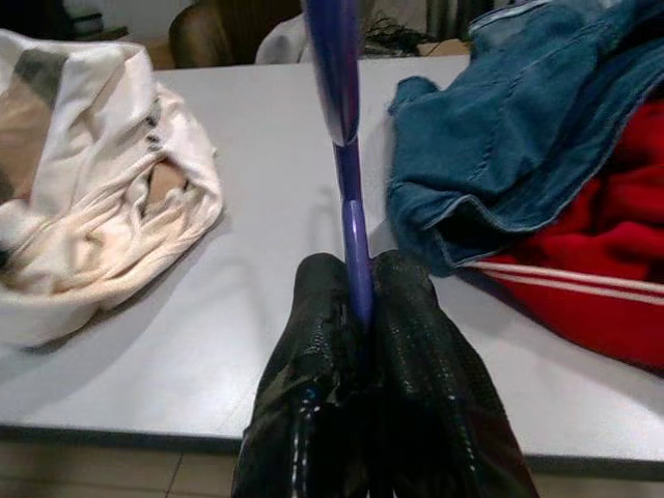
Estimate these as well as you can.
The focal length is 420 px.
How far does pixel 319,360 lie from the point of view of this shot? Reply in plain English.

Its depth is about 6 centimetres.

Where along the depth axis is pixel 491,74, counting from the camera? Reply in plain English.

Roughly 36 centimetres from the viewpoint.

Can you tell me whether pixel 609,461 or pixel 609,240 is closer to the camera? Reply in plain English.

Pretty sure it's pixel 609,461.

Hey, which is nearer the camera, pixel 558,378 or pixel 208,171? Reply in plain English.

Should be pixel 558,378.

